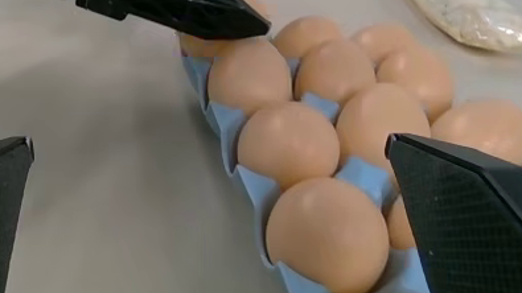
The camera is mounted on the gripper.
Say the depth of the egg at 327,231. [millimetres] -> I'd say 171 mm.
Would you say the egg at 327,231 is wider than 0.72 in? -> yep
